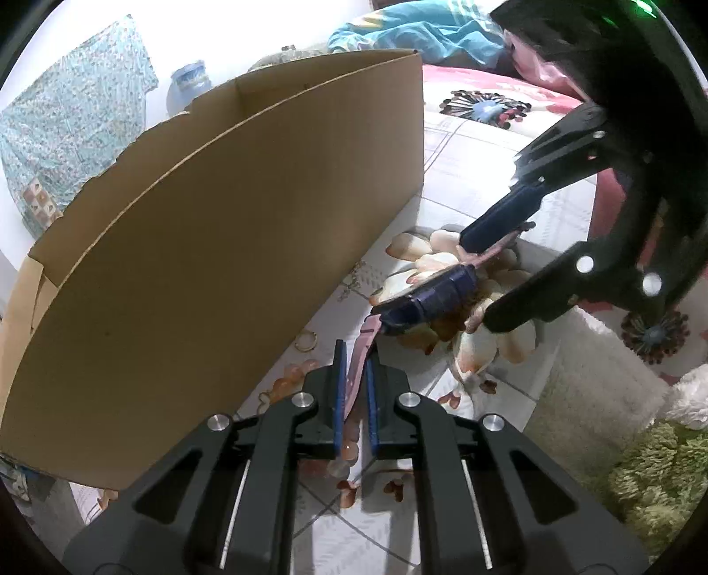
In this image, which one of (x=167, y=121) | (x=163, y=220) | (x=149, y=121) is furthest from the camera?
(x=149, y=121)

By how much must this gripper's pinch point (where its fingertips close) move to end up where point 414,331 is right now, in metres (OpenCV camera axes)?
(0.031, -0.008, 0.010)

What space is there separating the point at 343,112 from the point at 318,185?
0.04 meters

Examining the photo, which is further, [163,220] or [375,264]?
[375,264]

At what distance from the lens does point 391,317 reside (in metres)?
0.12

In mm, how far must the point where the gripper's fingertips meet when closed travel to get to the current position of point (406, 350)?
27

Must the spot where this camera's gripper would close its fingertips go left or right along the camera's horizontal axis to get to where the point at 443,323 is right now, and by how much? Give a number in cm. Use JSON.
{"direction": "right", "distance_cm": 4.7}

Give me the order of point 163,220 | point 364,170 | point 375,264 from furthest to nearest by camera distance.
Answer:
point 375,264, point 364,170, point 163,220

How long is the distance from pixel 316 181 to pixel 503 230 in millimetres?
99

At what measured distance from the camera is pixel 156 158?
203mm

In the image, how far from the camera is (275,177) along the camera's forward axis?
0.287 feet

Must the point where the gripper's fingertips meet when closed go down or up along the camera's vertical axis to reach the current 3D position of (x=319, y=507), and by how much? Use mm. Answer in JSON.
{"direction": "down", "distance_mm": 69}

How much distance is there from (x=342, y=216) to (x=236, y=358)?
3.45 inches

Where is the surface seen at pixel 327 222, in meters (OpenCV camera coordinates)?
(-0.014, -0.028, 0.128)

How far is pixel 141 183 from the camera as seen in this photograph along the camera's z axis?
202 mm

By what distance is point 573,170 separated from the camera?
0.10 m

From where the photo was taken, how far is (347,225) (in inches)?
5.72

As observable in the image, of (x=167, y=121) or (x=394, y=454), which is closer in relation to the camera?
(x=394, y=454)

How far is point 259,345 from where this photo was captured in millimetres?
123

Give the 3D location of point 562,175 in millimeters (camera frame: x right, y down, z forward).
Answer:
(110, -57, 106)

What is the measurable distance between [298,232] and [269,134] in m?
0.05

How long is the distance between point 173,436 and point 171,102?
2.16m

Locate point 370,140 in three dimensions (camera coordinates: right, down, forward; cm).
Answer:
(0.7, -7.3, 12.7)

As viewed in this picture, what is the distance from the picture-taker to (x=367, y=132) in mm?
122

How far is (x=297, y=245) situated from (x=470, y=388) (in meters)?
0.11

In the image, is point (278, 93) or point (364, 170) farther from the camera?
point (278, 93)

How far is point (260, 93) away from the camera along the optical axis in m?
0.23
